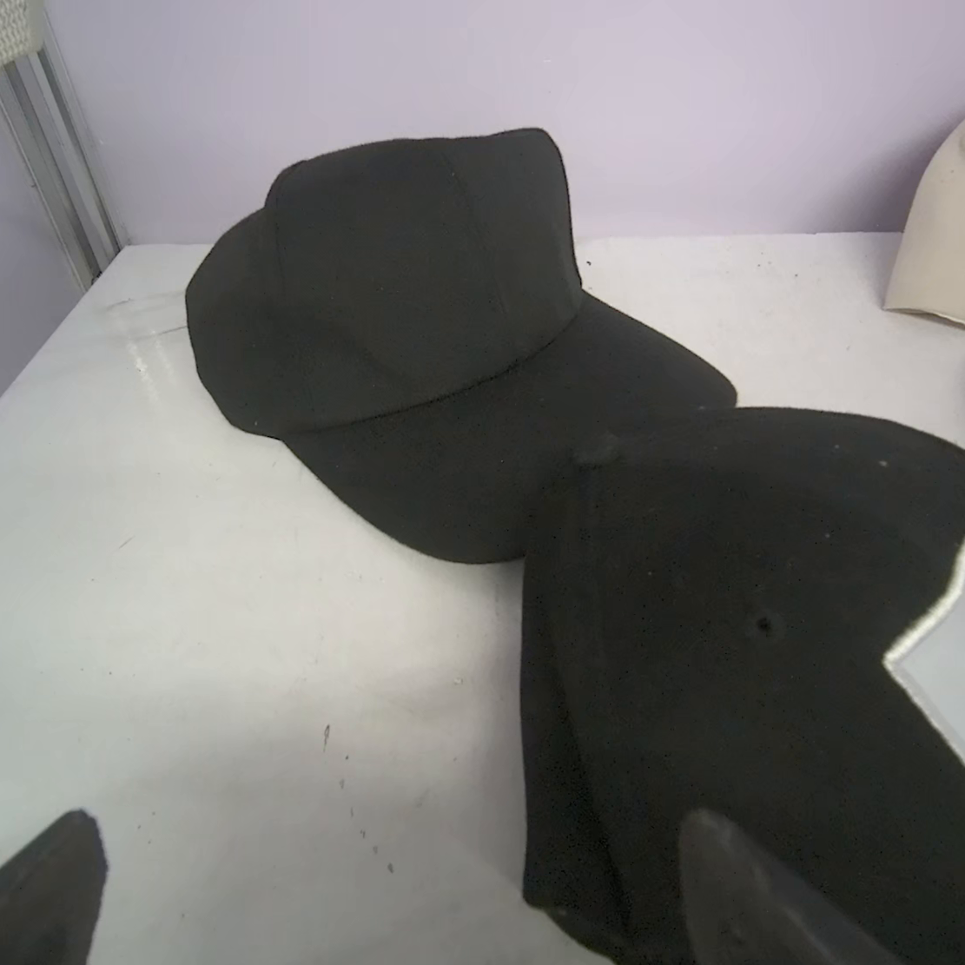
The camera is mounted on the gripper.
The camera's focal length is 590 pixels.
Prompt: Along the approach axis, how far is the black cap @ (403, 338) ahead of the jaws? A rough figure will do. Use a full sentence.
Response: Moving straight along its axis, the tool tip reaches the level of the black cap @ (403, 338) after 179 mm.

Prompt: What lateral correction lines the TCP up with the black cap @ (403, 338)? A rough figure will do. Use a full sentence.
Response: Taken left-right from the claw, the black cap @ (403, 338) is located 2 mm to the right.

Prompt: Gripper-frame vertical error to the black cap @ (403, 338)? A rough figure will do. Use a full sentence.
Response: In the wrist camera image, the vertical offset of the black cap @ (403, 338) from the gripper's pointing line is 40 mm up.

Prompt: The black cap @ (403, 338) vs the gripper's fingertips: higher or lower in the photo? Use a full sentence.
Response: In the photo, the black cap @ (403, 338) appears higher than the gripper's fingertips.

